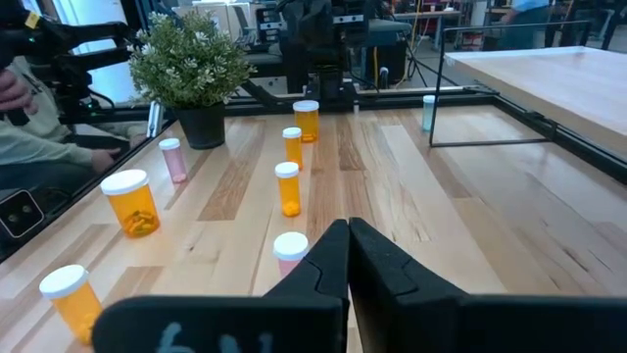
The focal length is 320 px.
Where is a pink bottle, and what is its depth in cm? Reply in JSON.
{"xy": [170, 143], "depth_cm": 43.9}
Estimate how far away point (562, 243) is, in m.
0.32
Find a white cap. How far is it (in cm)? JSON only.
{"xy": [66, 279], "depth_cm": 21.9}
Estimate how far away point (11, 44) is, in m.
0.59
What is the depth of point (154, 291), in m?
0.29
